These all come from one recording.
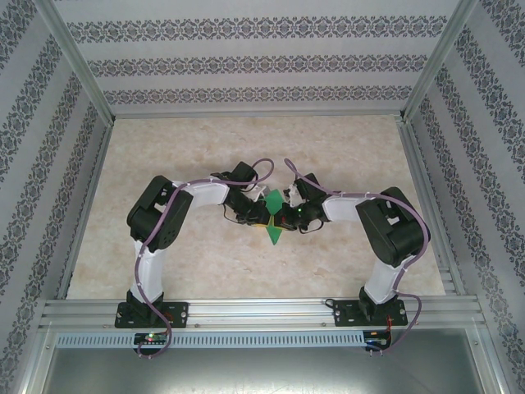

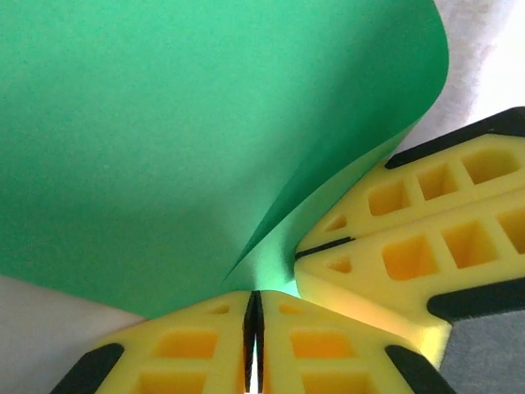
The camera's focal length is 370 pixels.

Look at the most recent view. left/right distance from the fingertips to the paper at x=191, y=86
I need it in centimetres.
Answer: Just about 1.1 cm left.
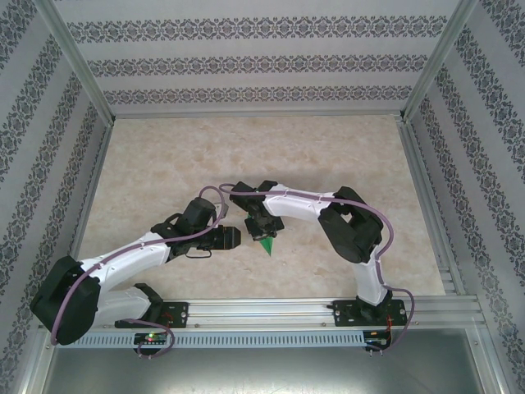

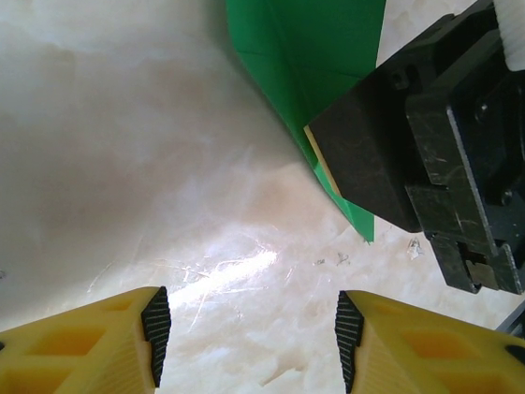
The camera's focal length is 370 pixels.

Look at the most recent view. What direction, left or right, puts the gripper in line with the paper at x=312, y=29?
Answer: Right!
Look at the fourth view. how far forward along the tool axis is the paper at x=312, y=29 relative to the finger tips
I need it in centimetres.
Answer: The paper at x=312, y=29 is 10.0 cm ahead.
